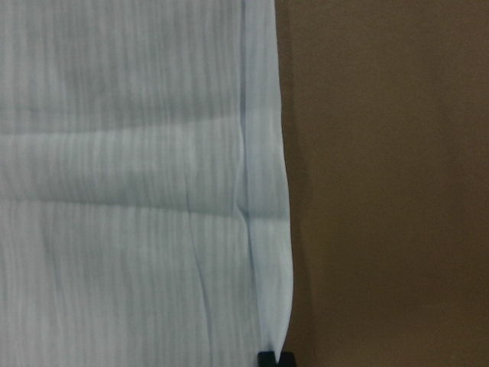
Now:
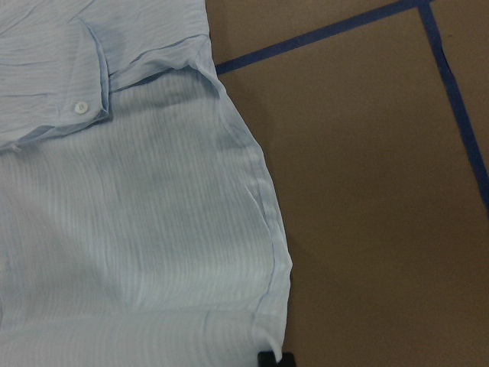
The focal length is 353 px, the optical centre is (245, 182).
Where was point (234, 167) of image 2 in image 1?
out of view
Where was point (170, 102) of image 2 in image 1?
out of view
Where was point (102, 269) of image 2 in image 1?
out of view
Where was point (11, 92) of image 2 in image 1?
out of view
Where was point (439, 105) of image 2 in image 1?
out of view
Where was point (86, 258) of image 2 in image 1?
out of view
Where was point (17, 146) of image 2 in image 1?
out of view
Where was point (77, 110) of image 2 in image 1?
out of view
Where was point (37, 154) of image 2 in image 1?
out of view
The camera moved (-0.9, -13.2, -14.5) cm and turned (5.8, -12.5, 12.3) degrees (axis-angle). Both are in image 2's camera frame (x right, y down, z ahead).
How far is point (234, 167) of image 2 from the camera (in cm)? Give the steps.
Same point in image 1: out of view, so can't triangulate
Depth ~ 31.2 cm
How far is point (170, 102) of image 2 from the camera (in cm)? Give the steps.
Same point in image 1: out of view, so can't triangulate
Depth ~ 32.7 cm
